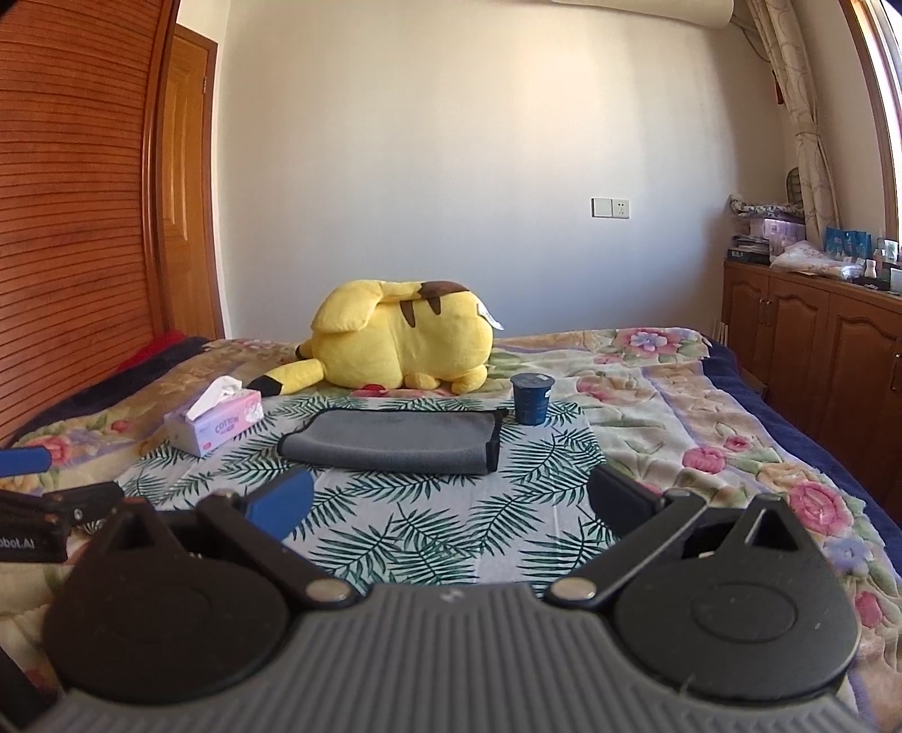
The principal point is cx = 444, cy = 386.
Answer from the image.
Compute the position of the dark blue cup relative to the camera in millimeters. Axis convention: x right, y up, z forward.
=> (116, -28, 615)
